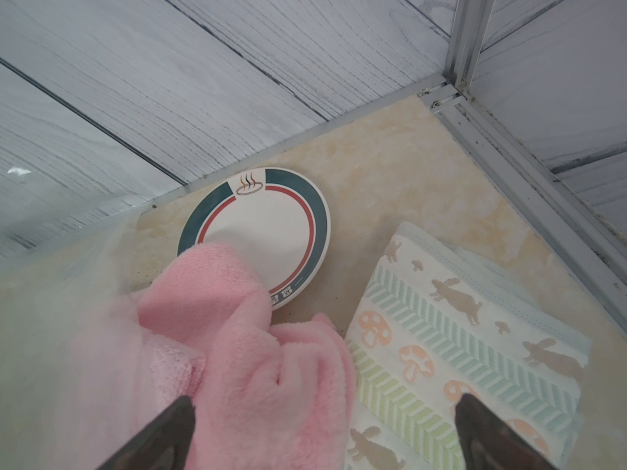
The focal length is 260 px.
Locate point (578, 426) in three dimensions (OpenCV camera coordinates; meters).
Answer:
(0.192, 0.129, 0.176)

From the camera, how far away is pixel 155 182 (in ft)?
1.248

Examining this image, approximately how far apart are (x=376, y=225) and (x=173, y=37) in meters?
0.273

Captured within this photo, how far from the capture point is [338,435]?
159mm

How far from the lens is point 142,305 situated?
24.6 cm

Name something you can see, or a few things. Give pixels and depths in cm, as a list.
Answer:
- fluffy pink towel (240, 346): 16.1 cm

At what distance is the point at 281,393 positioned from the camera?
0.509ft

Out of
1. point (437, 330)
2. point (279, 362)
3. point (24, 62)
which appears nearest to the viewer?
point (279, 362)

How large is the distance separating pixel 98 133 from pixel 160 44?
125 mm

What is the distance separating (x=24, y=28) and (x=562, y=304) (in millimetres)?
514

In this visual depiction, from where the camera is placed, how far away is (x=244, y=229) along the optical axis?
0.306 meters

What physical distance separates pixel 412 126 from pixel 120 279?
39.7cm

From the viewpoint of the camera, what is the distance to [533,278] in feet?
0.745

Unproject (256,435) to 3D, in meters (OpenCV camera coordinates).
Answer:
(-0.032, 0.106, 0.148)

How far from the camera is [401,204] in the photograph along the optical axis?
289mm

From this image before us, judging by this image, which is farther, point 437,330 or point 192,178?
point 192,178

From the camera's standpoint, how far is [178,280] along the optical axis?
0.244 m

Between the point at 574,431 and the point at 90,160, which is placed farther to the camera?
the point at 90,160
